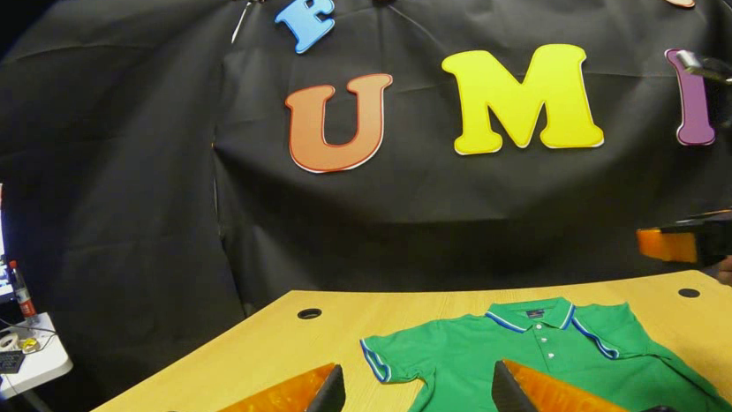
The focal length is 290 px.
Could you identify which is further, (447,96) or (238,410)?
(447,96)

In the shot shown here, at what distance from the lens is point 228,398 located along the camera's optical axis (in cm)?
26.6

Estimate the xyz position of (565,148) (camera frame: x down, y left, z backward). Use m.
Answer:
(-0.152, -0.400, -0.469)

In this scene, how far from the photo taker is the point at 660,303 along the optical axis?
0.263 m

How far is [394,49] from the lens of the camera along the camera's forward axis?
0.613m

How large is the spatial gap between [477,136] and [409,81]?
0.222m

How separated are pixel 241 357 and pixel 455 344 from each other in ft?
1.137

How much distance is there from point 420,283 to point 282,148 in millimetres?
529

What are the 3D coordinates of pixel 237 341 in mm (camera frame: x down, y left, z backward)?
(267, 251, -429)

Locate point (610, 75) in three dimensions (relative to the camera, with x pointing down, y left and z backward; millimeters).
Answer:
(-374, -516, -395)

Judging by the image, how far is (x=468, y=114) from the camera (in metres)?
0.547

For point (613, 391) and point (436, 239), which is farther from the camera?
point (436, 239)

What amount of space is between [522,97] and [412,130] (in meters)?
0.255

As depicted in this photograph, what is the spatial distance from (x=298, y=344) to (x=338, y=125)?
1.797 feet

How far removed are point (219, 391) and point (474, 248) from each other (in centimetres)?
57.1

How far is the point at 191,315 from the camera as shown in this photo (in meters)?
0.655

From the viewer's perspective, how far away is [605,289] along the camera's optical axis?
0.392m

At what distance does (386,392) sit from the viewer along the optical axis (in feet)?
0.876

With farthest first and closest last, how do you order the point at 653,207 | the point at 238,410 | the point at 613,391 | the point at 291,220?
the point at 291,220 → the point at 653,207 → the point at 613,391 → the point at 238,410

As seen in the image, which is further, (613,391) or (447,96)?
(447,96)

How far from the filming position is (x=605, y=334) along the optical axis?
0.251m

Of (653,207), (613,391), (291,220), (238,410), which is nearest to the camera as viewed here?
(238,410)

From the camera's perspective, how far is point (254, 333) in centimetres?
46.0
